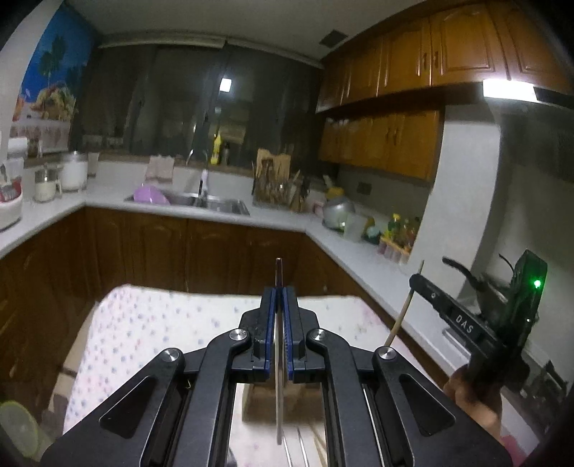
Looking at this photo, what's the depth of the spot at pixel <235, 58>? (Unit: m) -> ~1.50 m
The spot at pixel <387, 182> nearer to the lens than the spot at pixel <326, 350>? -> no
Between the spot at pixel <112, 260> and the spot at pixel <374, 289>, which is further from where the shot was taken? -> the spot at pixel <112, 260>
